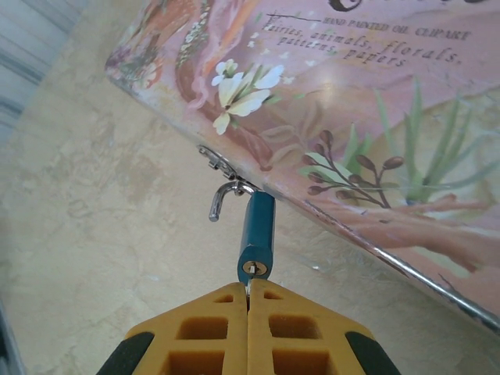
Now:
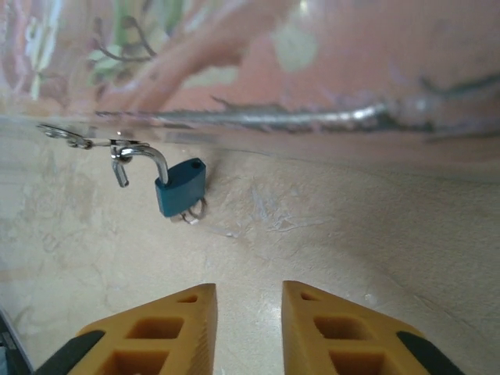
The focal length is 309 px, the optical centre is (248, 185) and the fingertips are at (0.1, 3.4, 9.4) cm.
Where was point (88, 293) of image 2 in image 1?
[114, 272]
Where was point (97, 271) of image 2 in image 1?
[134, 255]
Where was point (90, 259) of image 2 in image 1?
[128, 241]
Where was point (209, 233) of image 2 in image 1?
[291, 259]
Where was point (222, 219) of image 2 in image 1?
[310, 251]
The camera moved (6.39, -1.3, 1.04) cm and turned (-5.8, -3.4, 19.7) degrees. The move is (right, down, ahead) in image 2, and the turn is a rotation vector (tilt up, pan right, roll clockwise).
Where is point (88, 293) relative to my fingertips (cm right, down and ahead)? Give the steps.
Match in image 1: (114, 272)
Lens distortion: small
Without the rotation = (114, 272) rotated by (5.8, 3.4, -19.7) degrees = (168, 273)
Shift in x = 168 − 88 = 80 px
Pixels from centre = 168 − 248 = -80 px
Depth = (focal length × move right − pixels from centre × move ahead) ÷ shift = (309 × 6.39 − (-80) × 1.04) ÷ 80 = (1974.51 − (-83.2)) ÷ 80 = 2057.71 ÷ 80 = 25.7 cm
Right of the camera ≈ -13.5 cm
Down from the camera ≈ 9.0 cm
From the fingertips = (right, down, depth) − fingertips = (-13.5, 9.0, 25.7) − (0.1, 3.4, 9.4) = (-13.6, 5.6, 16.3) cm
Between the fingers? no
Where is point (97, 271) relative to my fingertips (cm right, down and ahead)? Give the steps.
Match in image 1: (134, 255)
Lens distortion: small
Without the rotation = (134, 255) rotated by (5.8, 3.4, -19.7) degrees = (180, 252)
Shift in x = 180 − 97 = 83 px
Pixels from centre = 180 − 248 = -68 px
Depth = (focal length × move right − pixels from centre × move ahead) ÷ shift = (309 × 6.39 − (-68) × 1.04) ÷ 83 = (1974.51 − (-70.72)) ÷ 83 = 2045.23 ÷ 83 = 24.6 cm
Right of the camera = (x − centre x) × depth ÷ focal length = (97 − 248) × 24.6 ÷ 309 = -12.0 cm
Down from the camera = (y − centre y) × depth ÷ focal length = (271 − 185) × 24.6 ÷ 309 = 6.8 cm
From the fingertips = (right, down, depth) − fingertips = (-12.0, 6.8, 24.6) − (0.1, 3.4, 9.4) = (-12.1, 3.4, 15.2) cm
Between the fingers? no
